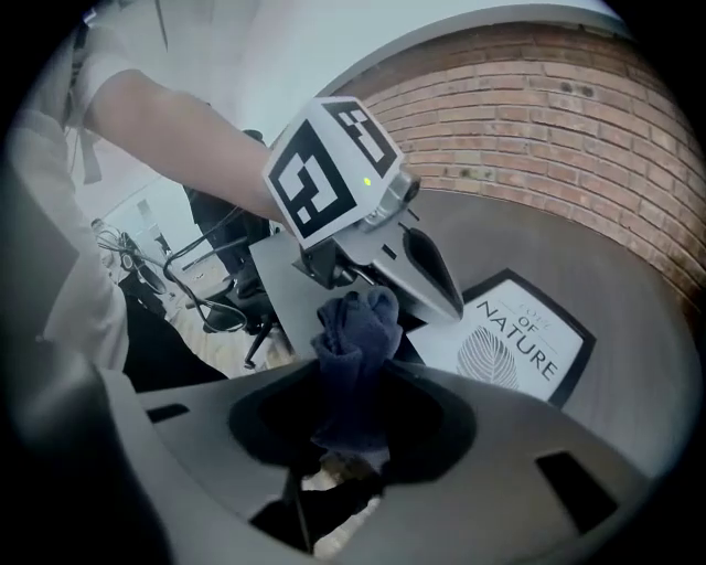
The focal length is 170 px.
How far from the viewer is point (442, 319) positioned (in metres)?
0.129

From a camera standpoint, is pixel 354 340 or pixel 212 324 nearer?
pixel 354 340

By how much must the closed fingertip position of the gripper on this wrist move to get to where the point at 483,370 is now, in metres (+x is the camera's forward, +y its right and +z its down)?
(0.006, 0.122, 0.027)

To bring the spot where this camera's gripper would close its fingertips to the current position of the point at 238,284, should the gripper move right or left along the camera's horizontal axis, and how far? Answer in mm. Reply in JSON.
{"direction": "left", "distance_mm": 612}

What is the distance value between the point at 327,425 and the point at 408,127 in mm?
995

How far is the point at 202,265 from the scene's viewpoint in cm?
280.2

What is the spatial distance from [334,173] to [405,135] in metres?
0.891

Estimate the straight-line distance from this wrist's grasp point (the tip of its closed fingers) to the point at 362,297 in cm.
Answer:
4.3

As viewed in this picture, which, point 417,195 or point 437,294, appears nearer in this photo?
point 437,294

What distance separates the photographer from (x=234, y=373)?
933 mm

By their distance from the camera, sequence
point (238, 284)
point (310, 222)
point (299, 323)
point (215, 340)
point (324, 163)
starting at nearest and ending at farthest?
1. point (324, 163)
2. point (310, 222)
3. point (299, 323)
4. point (238, 284)
5. point (215, 340)

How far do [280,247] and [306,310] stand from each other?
279 mm

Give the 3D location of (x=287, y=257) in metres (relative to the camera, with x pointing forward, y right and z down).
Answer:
(0.369, -0.148, -0.049)

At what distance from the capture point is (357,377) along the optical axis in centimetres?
8.3

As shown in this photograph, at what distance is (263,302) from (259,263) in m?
0.506

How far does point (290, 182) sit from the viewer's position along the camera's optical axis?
3.70 inches

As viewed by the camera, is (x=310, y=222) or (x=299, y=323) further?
(x=299, y=323)

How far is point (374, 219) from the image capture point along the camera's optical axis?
4.14 inches

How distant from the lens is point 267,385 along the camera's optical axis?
58mm

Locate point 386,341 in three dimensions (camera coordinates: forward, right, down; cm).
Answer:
(9.1, 2.0, 3.6)

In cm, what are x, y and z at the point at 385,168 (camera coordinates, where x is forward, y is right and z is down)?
(8.9, 2.0, -6.7)

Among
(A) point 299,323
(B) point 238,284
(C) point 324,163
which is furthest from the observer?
(B) point 238,284

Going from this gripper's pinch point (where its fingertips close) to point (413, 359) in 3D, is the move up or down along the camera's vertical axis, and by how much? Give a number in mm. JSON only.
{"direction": "down", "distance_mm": 20}

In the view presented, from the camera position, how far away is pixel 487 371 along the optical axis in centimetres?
11.0

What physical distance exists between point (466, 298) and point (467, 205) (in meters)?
0.453

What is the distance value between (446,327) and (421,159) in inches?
32.26

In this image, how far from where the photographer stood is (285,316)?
0.217 meters
